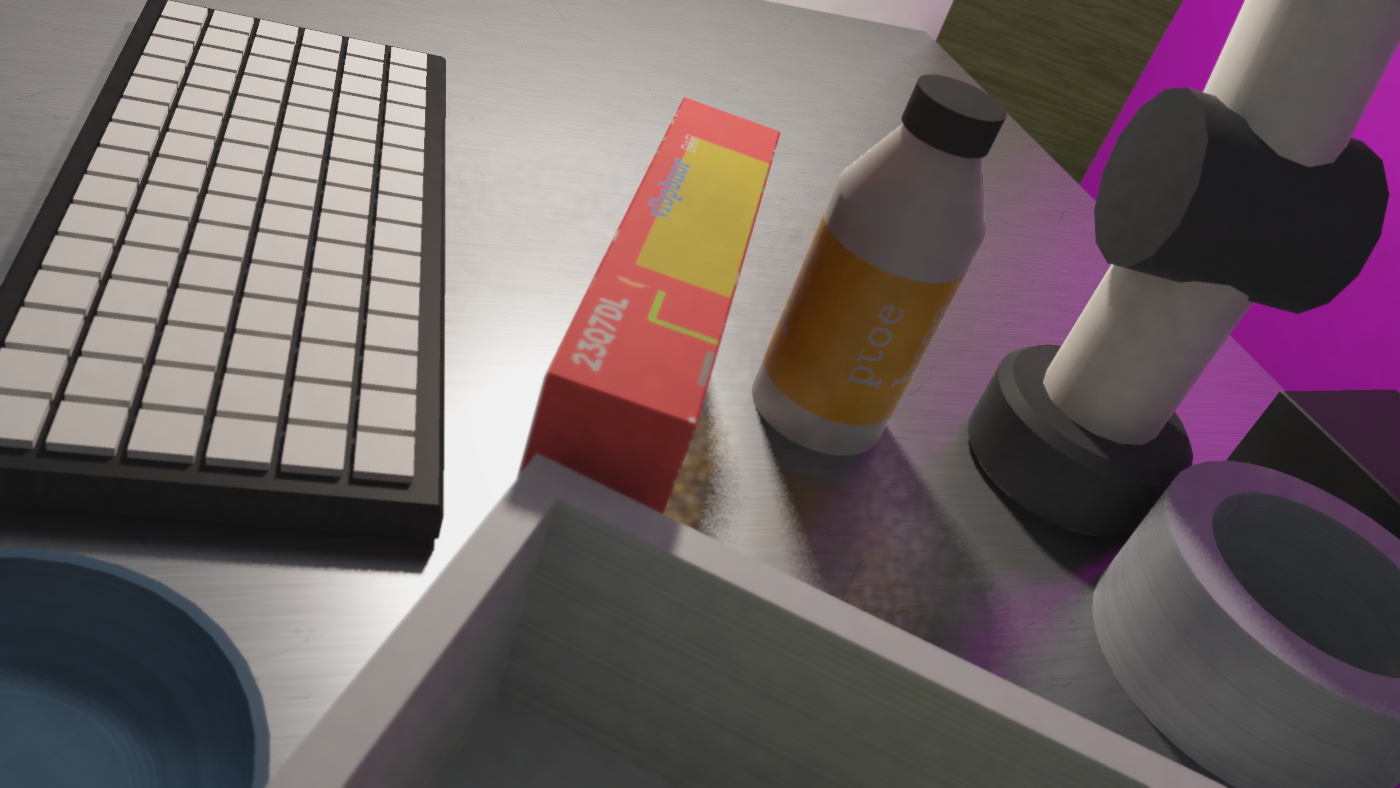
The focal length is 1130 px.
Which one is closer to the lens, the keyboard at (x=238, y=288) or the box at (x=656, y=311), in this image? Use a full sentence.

Looking at the keyboard at (x=238, y=288) and the box at (x=656, y=311), the camera sits closer to the box.

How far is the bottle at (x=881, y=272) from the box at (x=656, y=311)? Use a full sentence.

In the real scene, the bottle at (x=881, y=272) and the box at (x=656, y=311) are separated by 0.111 meters, point to point.

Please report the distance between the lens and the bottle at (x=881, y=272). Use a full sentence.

Along the camera's viewing axis, the bottle at (x=881, y=272) is 0.365 meters out.

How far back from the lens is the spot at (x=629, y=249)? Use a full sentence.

The range from the camera to the spot at (x=629, y=249) is 0.299 meters.

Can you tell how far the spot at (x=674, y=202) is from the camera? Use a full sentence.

The depth at the spot at (x=674, y=202) is 0.326 meters.

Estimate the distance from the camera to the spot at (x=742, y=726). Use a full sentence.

The camera sees the spot at (x=742, y=726) at a depth of 0.262 meters.

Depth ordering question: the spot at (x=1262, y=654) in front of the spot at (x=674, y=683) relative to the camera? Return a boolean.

False

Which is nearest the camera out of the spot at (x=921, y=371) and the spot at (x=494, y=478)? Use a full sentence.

Weighing the spot at (x=921, y=371) against the spot at (x=494, y=478) for camera distance, the nearer is the spot at (x=494, y=478).

